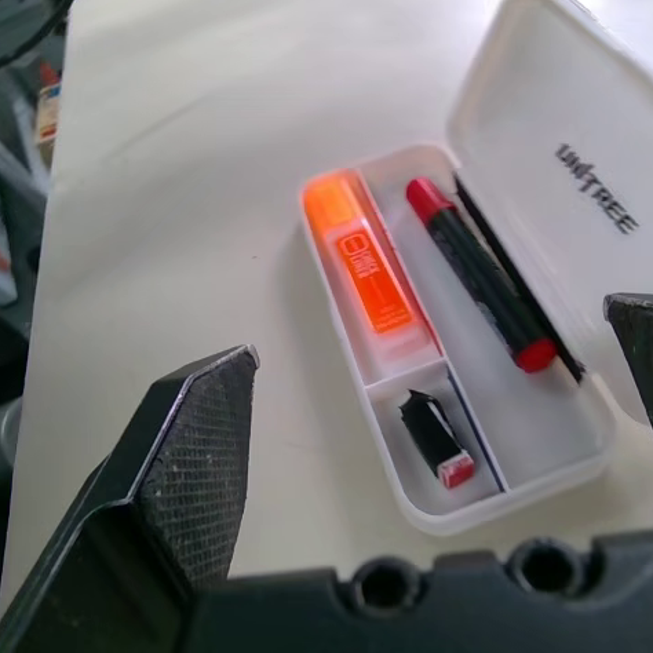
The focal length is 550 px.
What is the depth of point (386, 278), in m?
0.248
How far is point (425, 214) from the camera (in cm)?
26.5
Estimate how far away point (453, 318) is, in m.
0.246
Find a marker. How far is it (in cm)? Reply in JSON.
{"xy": [484, 276], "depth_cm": 23.7}
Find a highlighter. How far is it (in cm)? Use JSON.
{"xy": [358, 261], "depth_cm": 25.4}
